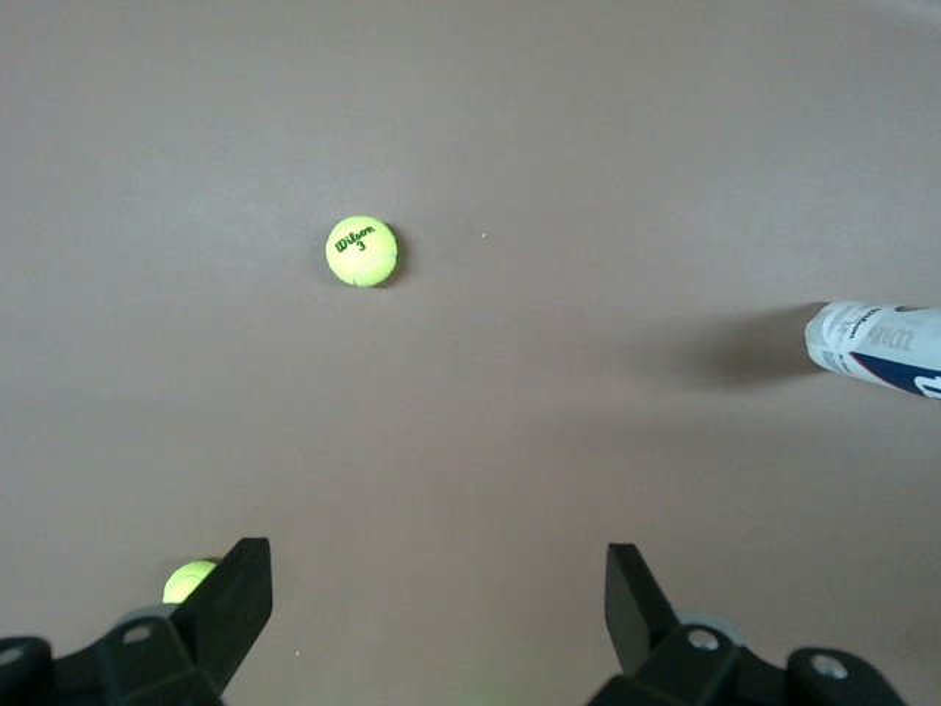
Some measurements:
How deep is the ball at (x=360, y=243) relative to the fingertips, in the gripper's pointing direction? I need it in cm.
39 centimeters
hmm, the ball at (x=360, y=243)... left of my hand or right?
Left
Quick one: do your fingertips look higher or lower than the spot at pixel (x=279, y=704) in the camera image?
Higher
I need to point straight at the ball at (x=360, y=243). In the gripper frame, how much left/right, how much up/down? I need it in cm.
Left by 10 centimeters / up by 14 centimeters
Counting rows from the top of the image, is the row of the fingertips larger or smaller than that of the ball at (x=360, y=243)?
Larger
